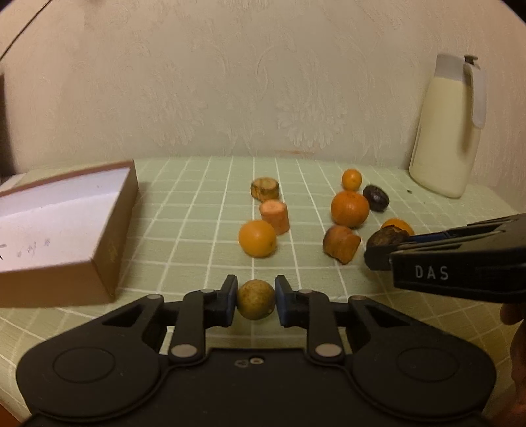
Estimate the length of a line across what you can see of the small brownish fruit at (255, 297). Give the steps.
Physical span ~ 2.4 cm
Endpoints: (255, 279), (255, 320)
Span in the image = 320 - 279 = 41 px
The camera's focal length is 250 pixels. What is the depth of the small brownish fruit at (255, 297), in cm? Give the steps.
Distance = focal length * physical span / span in the image = 250 * 2.4 / 41 = 14.6 cm
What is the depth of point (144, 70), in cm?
36.7
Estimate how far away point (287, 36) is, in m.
0.35
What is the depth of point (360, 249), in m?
0.24
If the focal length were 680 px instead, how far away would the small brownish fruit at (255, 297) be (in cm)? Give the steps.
Distance = focal length * physical span / span in the image = 680 * 2.4 / 41 = 39.8 cm
